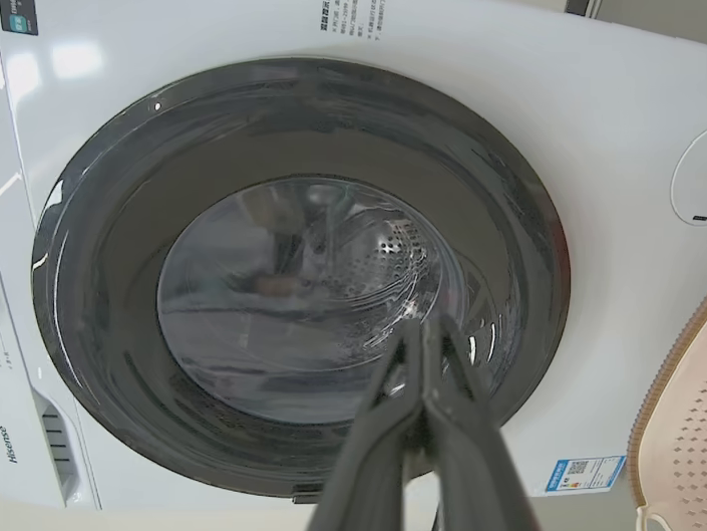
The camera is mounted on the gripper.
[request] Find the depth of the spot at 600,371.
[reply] 55.1 centimeters
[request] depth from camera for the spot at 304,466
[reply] 58.3 centimeters
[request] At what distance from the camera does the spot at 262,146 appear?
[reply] 38.7 centimeters
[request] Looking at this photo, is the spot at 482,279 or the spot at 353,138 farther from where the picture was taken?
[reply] The spot at 482,279
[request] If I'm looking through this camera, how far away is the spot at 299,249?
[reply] 50.7 centimeters
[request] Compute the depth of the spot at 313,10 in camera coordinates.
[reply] 37.4 centimeters
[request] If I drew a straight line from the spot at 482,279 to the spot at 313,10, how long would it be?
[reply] 27.8 centimeters
